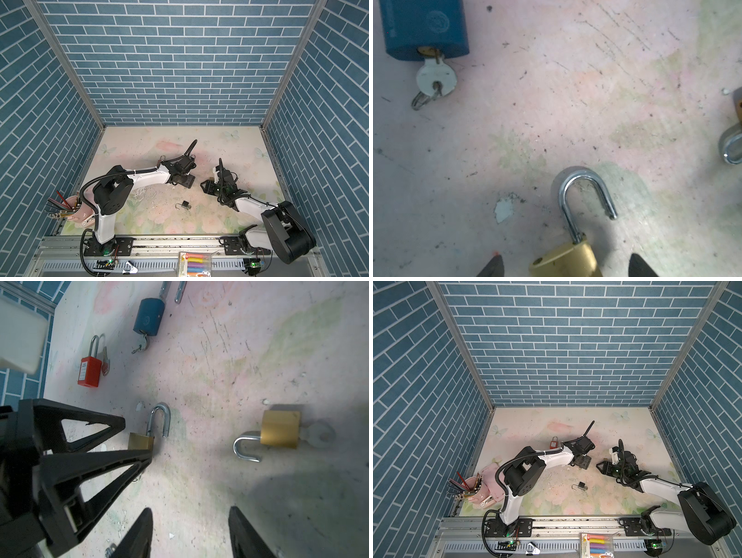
Q1. What's the forward offset of the blue padlock near (422, 16) from the fingertips along the tool axis? (in mm)
A1. 48 mm

Q2. left or right to line up w/ the blue padlock near (422, 16)?
A2. Left

Q3. How far left/right must the TCP travel to sit in line with the brass padlock near (566, 274)? (in mm)
A3. 2 mm to the right

